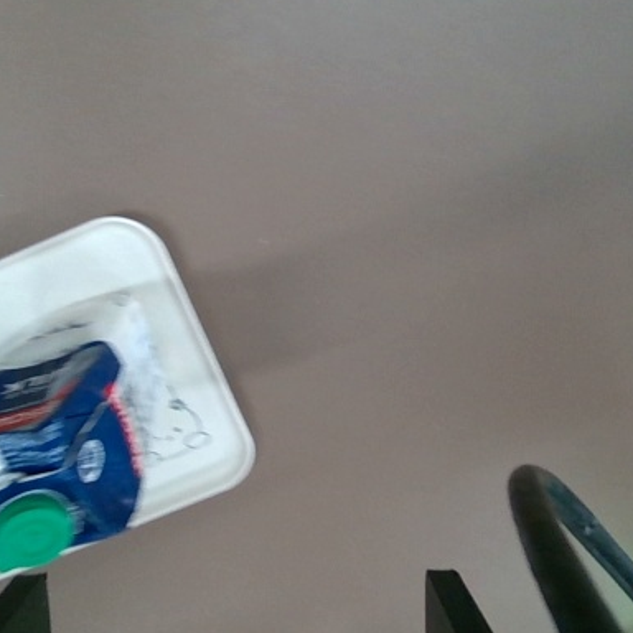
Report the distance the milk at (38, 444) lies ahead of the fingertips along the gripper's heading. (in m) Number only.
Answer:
0.092
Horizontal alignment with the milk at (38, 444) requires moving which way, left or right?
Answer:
left
